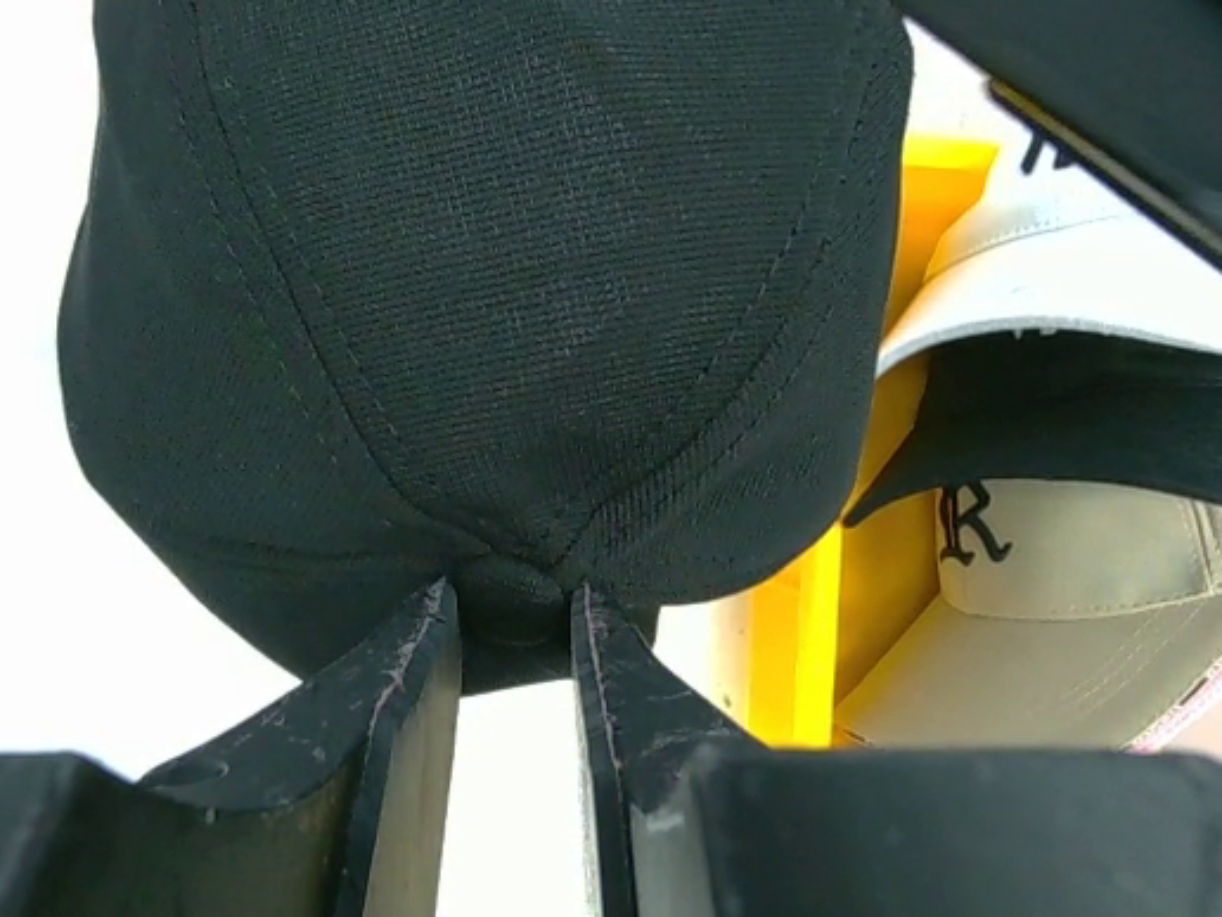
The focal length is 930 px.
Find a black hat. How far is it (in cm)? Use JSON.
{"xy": [486, 247], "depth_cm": 12.2}
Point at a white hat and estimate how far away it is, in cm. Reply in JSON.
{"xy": [1050, 254], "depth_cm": 31.3}
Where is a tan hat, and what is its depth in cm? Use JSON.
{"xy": [1085, 614], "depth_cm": 36.0}
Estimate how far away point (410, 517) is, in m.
0.134
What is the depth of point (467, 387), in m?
0.127
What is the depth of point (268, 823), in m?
0.054
